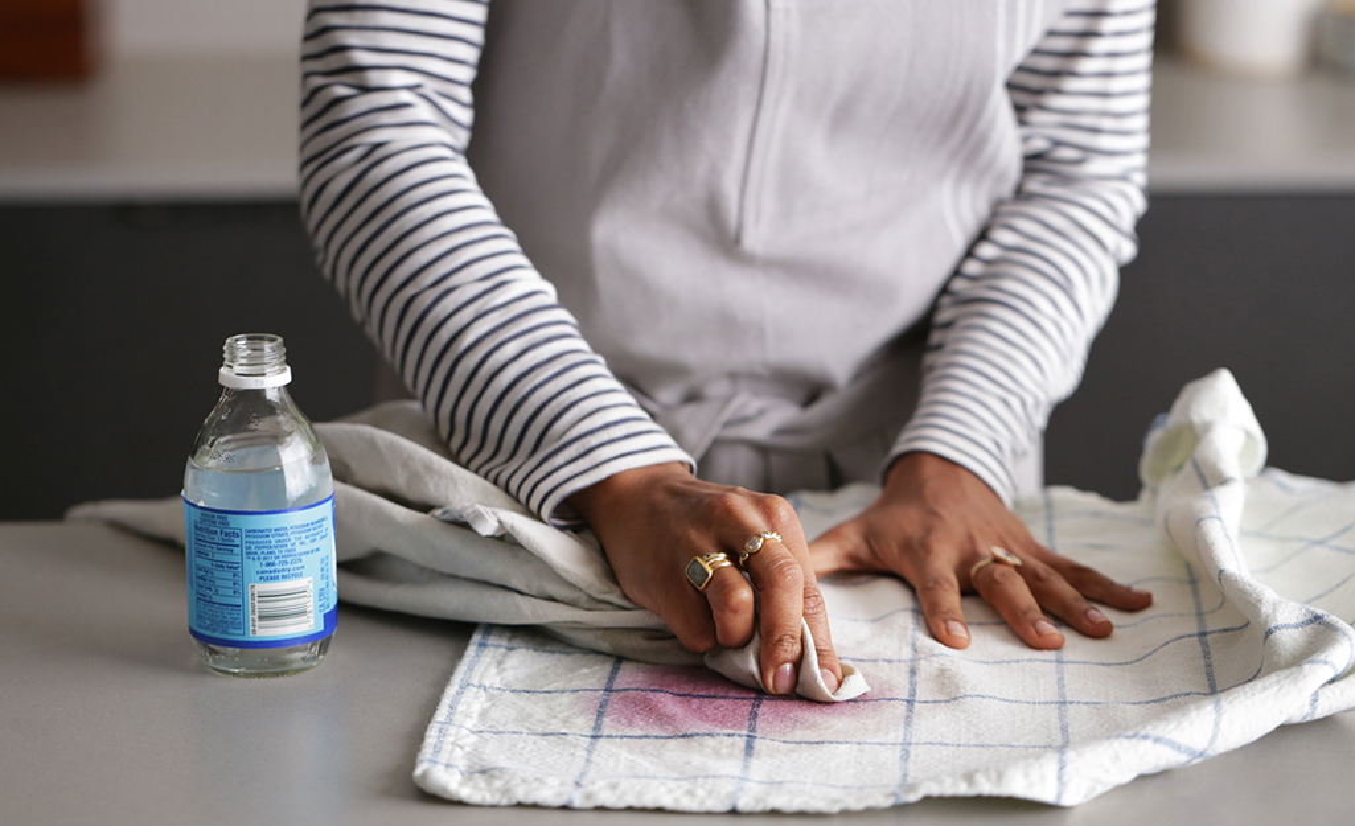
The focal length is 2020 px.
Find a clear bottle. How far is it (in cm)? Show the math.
Position in the image: (259, 521)
Edge pixels: (254, 335), (265, 673)
Apparent span = √((265 − 254)² + (673 − 335)²) = 338 px
Physical span ≈ 17.5 cm
Distance = focal length × physical span / apparent span = 2020 × 17.5 / 338 = 104.6 cm
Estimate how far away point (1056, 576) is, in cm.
115.8
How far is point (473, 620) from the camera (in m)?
1.120
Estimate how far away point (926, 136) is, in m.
1.344
